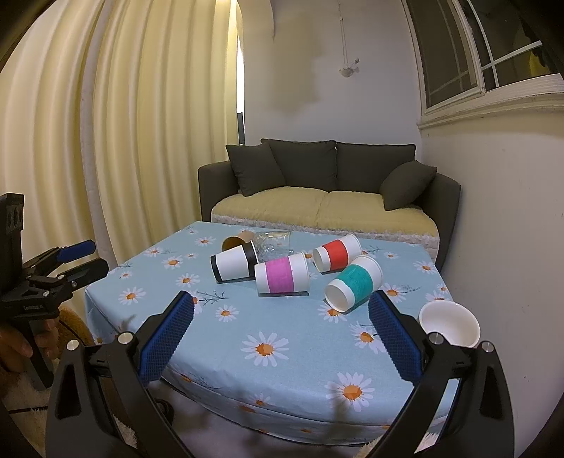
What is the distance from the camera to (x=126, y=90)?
2.178 ft

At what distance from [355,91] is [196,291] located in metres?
1.572

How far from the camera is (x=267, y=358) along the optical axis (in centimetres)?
25.5

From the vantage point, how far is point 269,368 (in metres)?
0.239

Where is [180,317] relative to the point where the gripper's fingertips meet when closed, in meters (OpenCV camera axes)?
(-0.050, 0.004, -0.037)

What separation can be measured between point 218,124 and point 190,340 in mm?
1588

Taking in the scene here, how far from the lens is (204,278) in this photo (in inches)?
17.17

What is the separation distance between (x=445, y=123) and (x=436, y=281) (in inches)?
37.16

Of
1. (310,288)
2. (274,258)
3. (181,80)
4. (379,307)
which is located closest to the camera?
(379,307)

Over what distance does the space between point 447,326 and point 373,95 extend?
154.9 centimetres

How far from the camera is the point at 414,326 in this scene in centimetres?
7.3

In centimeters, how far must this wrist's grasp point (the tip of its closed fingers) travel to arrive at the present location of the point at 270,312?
23.4

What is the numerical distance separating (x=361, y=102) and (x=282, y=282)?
146.4 cm

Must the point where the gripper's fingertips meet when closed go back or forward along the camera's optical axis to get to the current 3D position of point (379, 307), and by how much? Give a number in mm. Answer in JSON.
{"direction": "back", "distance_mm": 32}

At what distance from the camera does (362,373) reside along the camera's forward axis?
21.9cm

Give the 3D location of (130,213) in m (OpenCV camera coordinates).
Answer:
(-0.742, -0.103, 0.888)

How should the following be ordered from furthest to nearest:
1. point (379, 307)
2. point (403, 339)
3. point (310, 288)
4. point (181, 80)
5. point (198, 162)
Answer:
point (198, 162) → point (181, 80) → point (310, 288) → point (379, 307) → point (403, 339)

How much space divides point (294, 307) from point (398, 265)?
283mm

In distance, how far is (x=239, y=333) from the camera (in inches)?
11.72

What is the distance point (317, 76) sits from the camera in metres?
1.273

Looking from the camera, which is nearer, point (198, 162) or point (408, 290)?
point (408, 290)

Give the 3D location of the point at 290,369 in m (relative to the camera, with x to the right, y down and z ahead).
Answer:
(0.013, 0.173, 0.238)

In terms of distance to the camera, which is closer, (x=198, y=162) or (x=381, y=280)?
(x=381, y=280)

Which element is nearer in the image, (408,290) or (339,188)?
(408,290)

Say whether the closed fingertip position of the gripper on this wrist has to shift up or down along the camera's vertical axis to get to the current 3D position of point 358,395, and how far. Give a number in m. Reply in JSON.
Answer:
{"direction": "down", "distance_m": 0.153}

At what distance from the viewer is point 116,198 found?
0.793m

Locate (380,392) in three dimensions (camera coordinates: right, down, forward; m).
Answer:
(0.121, 0.191, 0.187)
